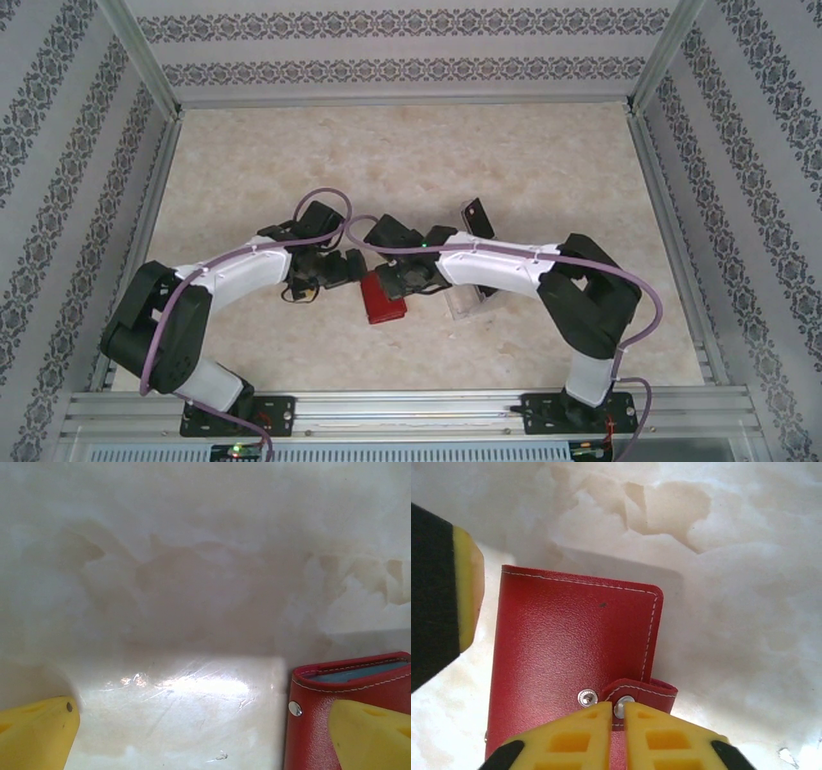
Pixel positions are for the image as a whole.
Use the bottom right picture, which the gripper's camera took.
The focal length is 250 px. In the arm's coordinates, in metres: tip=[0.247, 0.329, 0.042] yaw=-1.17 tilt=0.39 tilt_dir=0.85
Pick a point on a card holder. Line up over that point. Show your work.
Card holder: pixel (572, 635)
Going straight down, the gripper lands at: (629, 682)
Error right in the picture ≈ -0.021 m
Error up in the picture ≈ 0.027 m
Picture right, in the arm's axes = (cos(yaw), sin(yaw)) = (cos(-1.17), sin(-1.17)) = (0.390, -0.921)
Picture up, in the arm's axes = (-sin(yaw), cos(yaw)) = (0.921, 0.390)
Move = error right · picture right + error up · picture up = -0.021 · (0.390, -0.921) + 0.027 · (0.921, 0.390) = (0.017, 0.030) m
Target = tip + move = (0.247, 0.329) + (0.017, 0.030) = (0.264, 0.359) m
Length of the move = √(0.017² + 0.030²) = 0.034 m
Lined up before moving (within 0.02 m)? 0.034 ≥ 0.02, so no
